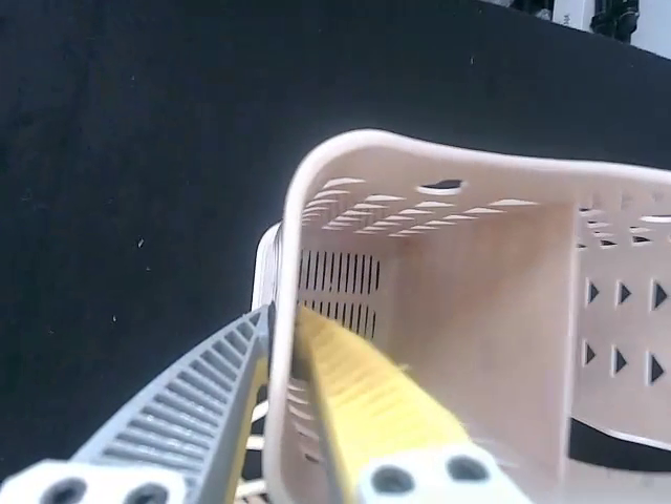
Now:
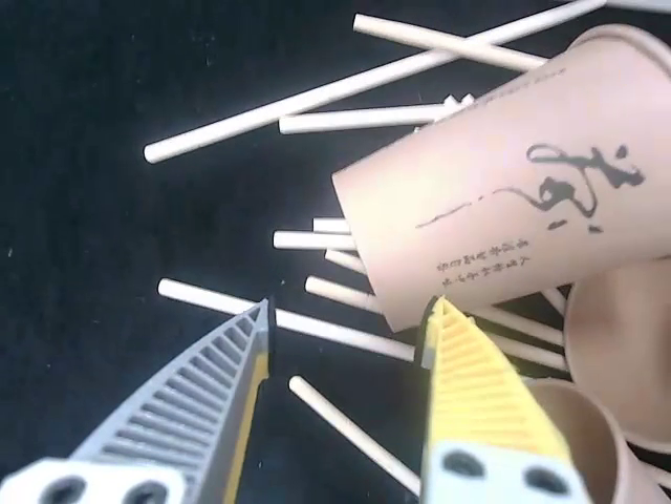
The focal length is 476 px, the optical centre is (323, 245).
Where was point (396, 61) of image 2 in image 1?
hidden
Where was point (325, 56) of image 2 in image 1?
hidden
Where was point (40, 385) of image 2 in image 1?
out of view
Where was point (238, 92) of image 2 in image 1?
hidden
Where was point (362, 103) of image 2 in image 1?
hidden
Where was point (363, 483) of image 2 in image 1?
out of view
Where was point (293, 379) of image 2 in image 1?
out of view
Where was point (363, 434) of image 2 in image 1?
out of view
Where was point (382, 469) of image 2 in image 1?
out of view
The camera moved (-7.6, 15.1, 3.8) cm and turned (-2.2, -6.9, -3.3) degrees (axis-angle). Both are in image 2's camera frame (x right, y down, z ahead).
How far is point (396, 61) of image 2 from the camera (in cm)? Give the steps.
In image 1: hidden, so can't triangulate
Depth ≈ 19.4 cm
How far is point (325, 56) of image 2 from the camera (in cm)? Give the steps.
In image 1: hidden, so can't triangulate
Depth ≈ 19.3 cm
